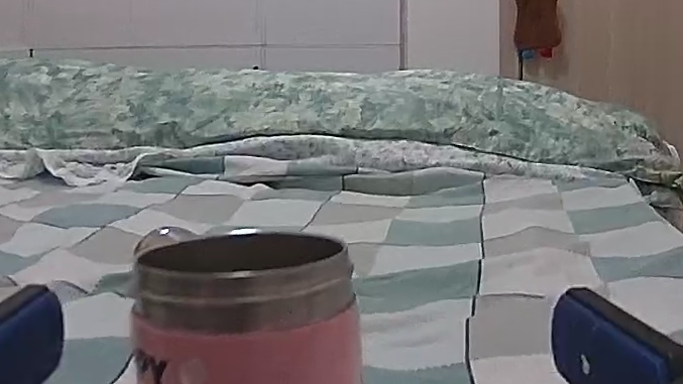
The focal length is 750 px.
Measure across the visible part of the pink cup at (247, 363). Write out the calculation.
True size: about 7.7 cm
Opposite edges: (135, 366), (361, 361)
Size in pixels = sqrt((361 - 135)^2 + (366 - 361)^2) = 226 px
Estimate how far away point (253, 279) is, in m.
0.232
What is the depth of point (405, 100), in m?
1.166
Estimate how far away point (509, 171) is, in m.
1.039
